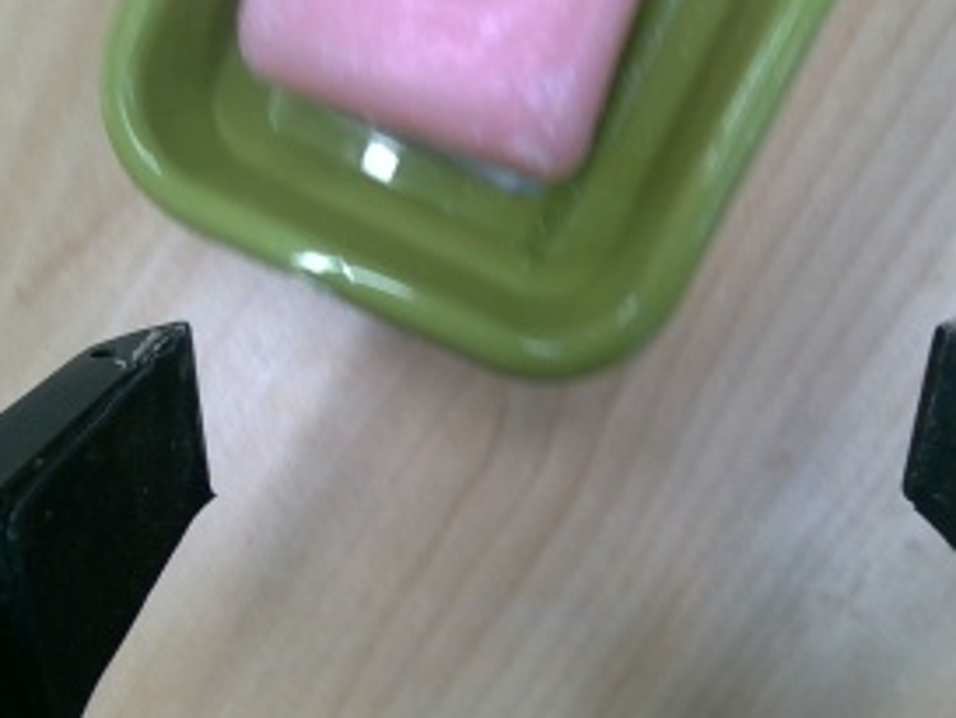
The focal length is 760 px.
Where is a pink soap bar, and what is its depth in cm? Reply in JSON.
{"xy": [446, 26], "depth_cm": 10.1}
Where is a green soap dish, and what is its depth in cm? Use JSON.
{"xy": [534, 274], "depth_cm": 12.8}
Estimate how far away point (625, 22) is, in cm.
10.2
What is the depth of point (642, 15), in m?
0.128
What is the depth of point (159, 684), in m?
0.168
